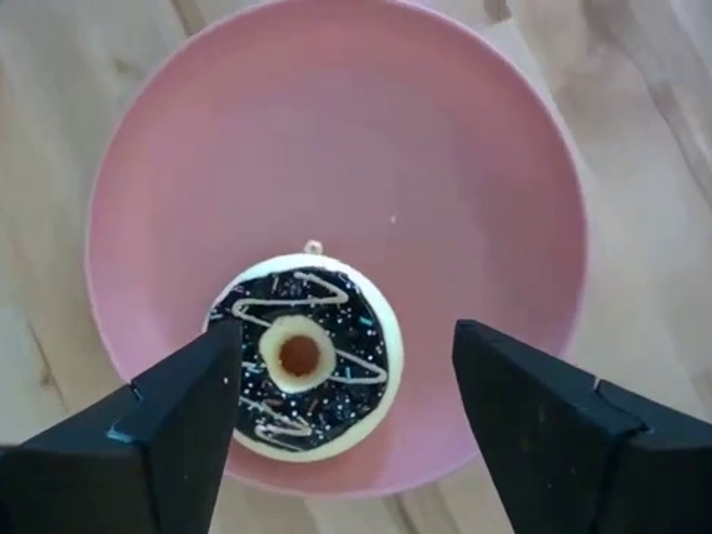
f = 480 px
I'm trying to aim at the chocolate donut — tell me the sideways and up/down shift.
0.5 in left, 1.8 in down

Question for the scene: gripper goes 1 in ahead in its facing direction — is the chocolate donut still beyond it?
yes

